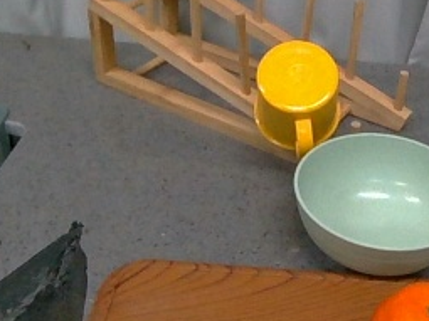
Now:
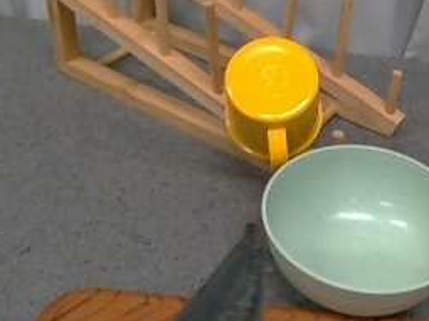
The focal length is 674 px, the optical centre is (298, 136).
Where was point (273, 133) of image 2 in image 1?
[300, 123]
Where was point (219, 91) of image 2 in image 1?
[248, 92]
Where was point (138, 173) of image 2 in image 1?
[178, 166]
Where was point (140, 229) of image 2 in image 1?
[184, 212]
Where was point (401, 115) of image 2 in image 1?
[408, 111]
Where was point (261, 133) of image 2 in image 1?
[289, 124]
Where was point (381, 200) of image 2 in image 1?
[396, 180]
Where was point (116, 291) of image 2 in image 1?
[170, 261]
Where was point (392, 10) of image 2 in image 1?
[396, 20]
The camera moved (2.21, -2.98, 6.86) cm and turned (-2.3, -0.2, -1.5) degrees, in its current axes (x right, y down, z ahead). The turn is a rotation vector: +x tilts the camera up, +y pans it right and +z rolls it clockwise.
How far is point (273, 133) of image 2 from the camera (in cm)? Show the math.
Same point in image 1: (300, 123)
Lens distortion: small
Corrected for the turn = (300, 123) rotated by (2.3, 0.2, 1.5) degrees = (303, 96)
Disparity in y = 96 - 133 = -37 px
Pixels from centre = 96 - 136 = -40 px
Depth = (focal length · move down - pixels from centre · move ahead) / disparity = (674 · (-2.98) - (-40) · 6.86) / (-37) = (-2008.52 - (-274.4)) / (-37) = -1734.12 / (-37) = 46.9 cm
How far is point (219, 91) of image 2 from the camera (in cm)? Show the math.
Same point in image 1: (248, 92)
Lens distortion: small
Corrected for the turn = (248, 92) rotated by (2.3, 0.2, 1.5) degrees = (252, 63)
Disparity in x = 252 - 219 = 33 px
Pixels from centre = 252 - 298 = -46 px
Depth = (focal length · move right - pixels from centre · move ahead) / disparity = (674 · 2.21 - (-46) · 6.86) / 33 = (1489.54 - (-315.56)) / 33 = 1805.1 / 33 = 54.7 cm
